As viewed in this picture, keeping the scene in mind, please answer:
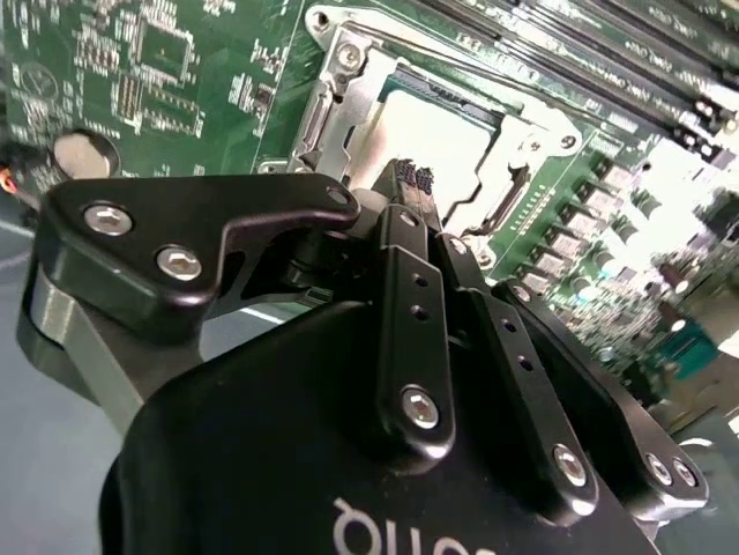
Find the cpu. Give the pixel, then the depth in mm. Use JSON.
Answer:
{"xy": [437, 131], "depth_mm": 156}

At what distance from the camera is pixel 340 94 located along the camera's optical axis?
0.154 m

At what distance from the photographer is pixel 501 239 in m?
0.190

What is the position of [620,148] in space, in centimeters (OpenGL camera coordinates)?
(9.2, 4.6, -16.5)

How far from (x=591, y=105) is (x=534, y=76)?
0.077 feet

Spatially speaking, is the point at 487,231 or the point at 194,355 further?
the point at 487,231

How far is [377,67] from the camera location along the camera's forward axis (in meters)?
0.147

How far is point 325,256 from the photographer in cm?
11.6

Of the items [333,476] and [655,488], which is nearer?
[333,476]

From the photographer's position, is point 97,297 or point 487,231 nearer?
point 97,297

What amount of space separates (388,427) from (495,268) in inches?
5.77

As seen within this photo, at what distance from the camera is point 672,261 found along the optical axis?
19.2cm

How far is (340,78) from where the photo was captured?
5.97 inches

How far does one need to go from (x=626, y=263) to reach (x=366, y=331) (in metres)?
0.153

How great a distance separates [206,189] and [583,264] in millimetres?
162

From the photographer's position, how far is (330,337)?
0.084 metres

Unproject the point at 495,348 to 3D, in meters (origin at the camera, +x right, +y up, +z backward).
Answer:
(0.026, -0.015, -0.093)

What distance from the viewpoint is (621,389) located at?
0.359 feet
